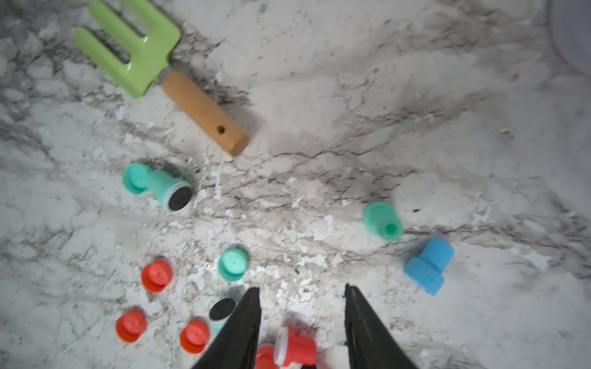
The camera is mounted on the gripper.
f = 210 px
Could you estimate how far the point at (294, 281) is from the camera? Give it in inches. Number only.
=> 7.5
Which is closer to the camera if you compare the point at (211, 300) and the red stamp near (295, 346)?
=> red stamp near (295, 346)
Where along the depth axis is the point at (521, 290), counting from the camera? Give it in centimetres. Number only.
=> 17.8
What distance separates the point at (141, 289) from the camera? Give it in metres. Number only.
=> 0.205
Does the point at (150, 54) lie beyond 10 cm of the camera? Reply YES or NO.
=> YES
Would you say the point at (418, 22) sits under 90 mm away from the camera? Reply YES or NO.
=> NO
